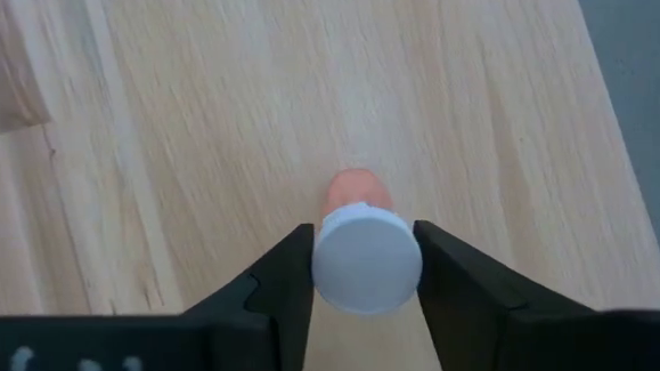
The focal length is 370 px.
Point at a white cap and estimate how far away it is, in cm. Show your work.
Location: (366, 253)
Edges: (316, 244), (419, 278)
Size in the image = sqrt((419 - 316)^2 + (278 - 244)^2) = 108 px
Physical size: about 2.5 cm
Distance from the camera = focal length * physical size / size in the image = 370 * 2.5 / 108 = 8.6 cm
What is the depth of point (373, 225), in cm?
8.4
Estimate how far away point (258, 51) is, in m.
0.151
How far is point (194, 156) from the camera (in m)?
0.147
